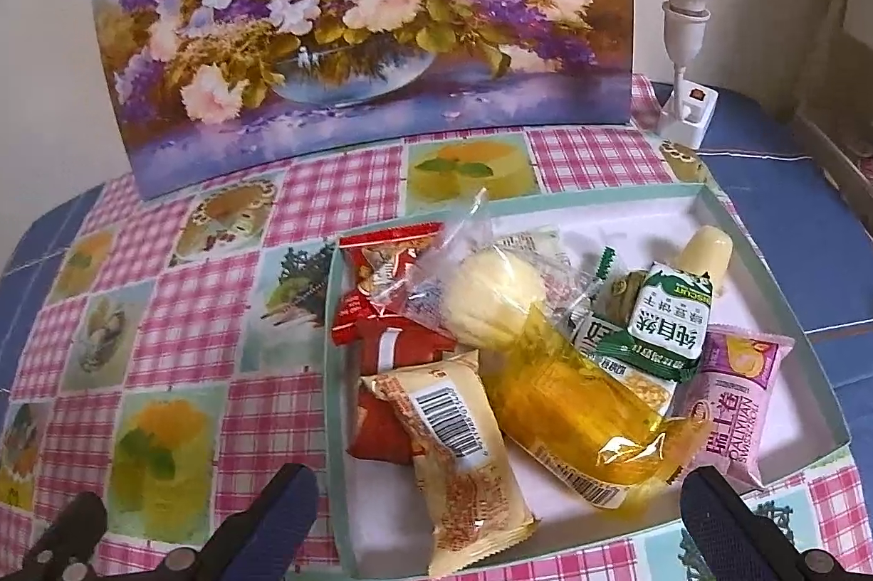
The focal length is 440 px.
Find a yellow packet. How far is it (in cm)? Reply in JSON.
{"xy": [557, 403], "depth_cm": 18.8}
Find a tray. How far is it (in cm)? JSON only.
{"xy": [382, 532], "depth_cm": 21.1}
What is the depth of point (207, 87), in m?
0.331
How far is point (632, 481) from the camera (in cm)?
18.3
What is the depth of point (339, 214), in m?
0.347
